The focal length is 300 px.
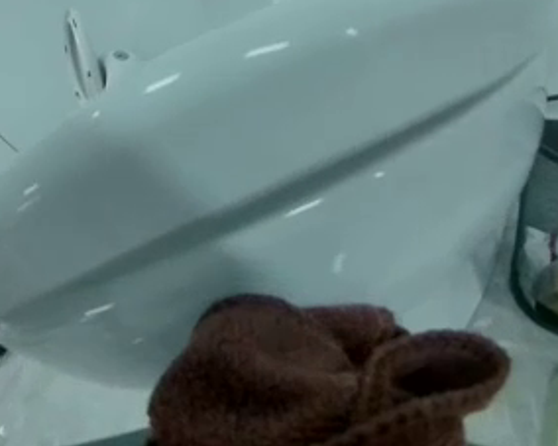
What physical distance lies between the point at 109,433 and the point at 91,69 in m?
1.015

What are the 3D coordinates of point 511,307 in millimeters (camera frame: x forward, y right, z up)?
(389, 371, -124)

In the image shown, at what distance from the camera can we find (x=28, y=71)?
1204 millimetres

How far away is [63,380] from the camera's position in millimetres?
606

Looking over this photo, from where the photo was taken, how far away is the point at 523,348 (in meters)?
0.337

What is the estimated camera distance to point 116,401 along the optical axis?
0.507 meters

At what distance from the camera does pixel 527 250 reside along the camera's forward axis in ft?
1.243

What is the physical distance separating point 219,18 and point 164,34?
0.309 meters

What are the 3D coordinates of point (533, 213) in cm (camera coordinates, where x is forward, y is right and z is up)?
(40.6, 41.8, 2.8)

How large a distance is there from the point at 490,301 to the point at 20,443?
1110 mm

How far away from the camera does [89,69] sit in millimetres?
810

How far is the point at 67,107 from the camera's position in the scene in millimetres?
1374

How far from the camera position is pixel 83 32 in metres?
0.774

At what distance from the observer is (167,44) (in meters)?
1.101

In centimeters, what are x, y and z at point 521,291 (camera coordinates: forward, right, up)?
(38.1, 38.0, -9.6)
